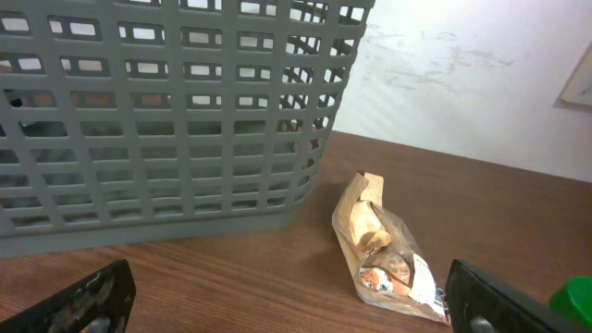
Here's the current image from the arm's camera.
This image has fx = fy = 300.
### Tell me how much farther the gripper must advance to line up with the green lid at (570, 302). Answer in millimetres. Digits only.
86

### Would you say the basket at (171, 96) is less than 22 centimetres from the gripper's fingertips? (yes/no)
Yes.

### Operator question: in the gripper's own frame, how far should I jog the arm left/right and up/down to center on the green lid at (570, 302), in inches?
right by 7.9 / down by 4.3

